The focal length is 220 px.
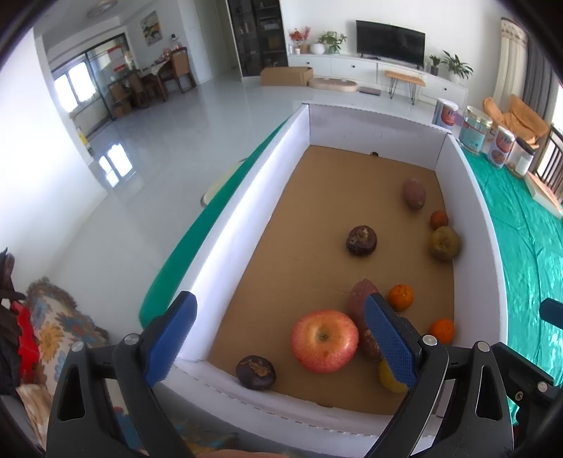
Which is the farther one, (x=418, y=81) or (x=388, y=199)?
(x=418, y=81)

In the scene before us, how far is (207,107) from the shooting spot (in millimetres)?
2278

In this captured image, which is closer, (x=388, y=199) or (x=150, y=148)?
(x=388, y=199)

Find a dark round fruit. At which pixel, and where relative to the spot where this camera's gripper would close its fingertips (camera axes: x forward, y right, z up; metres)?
(256, 372), offset (0.056, -0.022, -0.105)

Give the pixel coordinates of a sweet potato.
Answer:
[359,302]

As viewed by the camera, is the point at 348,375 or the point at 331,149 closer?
the point at 348,375

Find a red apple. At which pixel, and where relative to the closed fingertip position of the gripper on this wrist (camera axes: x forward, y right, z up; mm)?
[324,341], offset (44, 41, -61)

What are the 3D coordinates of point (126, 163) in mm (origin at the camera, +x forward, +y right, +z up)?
(1802, -1614, 734)

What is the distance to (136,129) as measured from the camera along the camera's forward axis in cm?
238.8

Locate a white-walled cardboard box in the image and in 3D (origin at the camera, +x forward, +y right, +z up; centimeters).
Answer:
(243, 226), at (24.5, -4.0, 0.8)

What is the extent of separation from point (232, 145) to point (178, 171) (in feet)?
1.578

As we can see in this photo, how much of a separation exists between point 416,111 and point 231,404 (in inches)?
102.91

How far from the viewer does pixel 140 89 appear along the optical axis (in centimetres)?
274.4

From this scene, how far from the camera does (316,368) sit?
0.550 feet

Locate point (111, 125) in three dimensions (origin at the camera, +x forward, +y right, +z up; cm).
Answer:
(303.5, -341.2, 219.5)

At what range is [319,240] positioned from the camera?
0.302m

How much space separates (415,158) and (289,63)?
113.67 inches

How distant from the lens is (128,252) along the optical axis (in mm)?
1116

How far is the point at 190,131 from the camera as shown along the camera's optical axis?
191.9 centimetres

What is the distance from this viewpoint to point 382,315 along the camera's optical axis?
89mm

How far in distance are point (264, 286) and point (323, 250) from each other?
9.3cm
